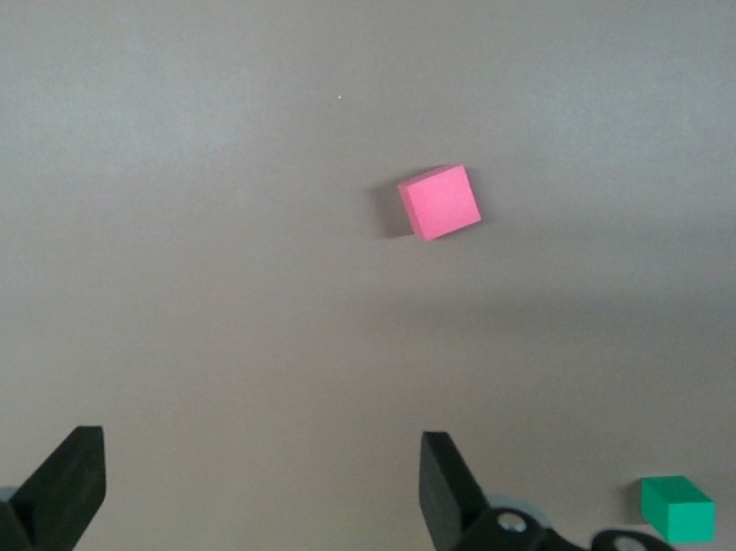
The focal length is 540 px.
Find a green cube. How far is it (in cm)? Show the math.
Location: (675, 508)
Endpoints: (677, 476), (677, 542)
Span in pixels = 542 - 476 = 66 px
Real span: about 7.1 cm
Depth = focal length * real span / span in pixels = 540 * 7.1 / 66 = 58.1 cm
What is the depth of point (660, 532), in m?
0.61
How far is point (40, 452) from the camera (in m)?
0.66
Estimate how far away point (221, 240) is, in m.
0.61
